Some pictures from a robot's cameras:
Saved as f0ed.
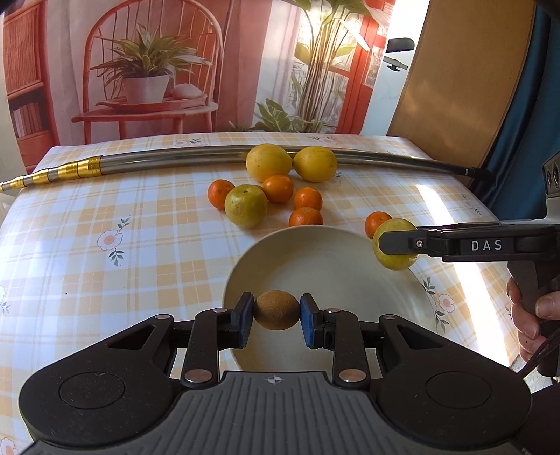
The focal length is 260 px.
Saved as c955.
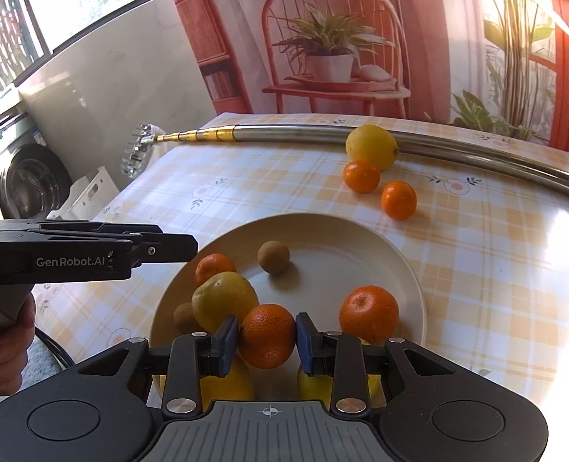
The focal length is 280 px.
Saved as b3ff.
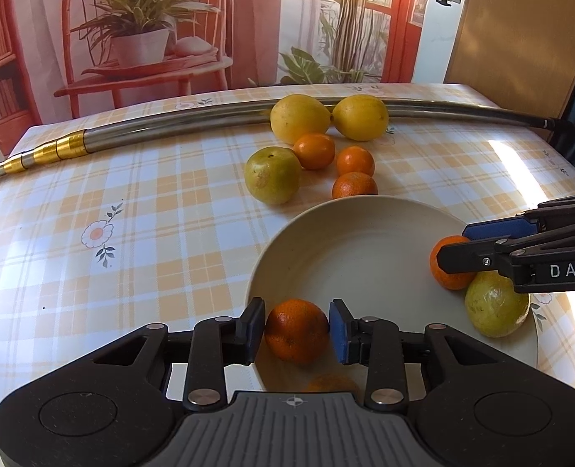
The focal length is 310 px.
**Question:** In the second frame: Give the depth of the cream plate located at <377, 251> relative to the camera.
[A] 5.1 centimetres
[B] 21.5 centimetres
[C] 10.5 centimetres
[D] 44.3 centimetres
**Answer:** [B] 21.5 centimetres

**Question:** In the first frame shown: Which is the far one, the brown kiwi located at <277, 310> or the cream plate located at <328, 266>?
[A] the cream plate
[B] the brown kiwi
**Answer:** [A] the cream plate

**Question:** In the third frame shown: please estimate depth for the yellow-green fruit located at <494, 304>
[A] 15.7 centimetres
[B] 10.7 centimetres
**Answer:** [A] 15.7 centimetres

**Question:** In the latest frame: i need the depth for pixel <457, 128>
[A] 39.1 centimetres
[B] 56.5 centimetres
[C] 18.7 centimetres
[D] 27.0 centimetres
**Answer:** [A] 39.1 centimetres

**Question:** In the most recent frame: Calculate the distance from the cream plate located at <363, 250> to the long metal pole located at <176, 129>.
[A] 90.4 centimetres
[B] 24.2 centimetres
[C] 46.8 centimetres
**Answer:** [B] 24.2 centimetres

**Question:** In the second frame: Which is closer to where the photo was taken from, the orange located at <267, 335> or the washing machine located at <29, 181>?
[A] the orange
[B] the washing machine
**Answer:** [A] the orange

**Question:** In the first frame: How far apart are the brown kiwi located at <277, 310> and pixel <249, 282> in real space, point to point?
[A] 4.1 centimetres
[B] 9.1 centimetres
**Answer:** [B] 9.1 centimetres

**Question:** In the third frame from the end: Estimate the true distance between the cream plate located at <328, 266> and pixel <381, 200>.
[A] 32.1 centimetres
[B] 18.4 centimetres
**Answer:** [B] 18.4 centimetres

